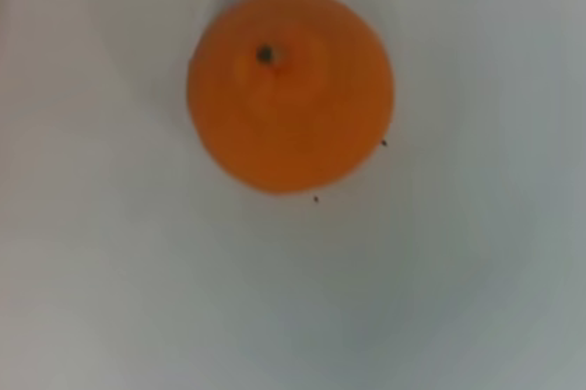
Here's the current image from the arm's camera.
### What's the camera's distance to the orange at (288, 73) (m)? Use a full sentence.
The z-distance from the camera to the orange at (288, 73) is 0.310 meters.

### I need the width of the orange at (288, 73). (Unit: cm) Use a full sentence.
Width-wise, the orange at (288, 73) comes in at 8.5 centimeters.

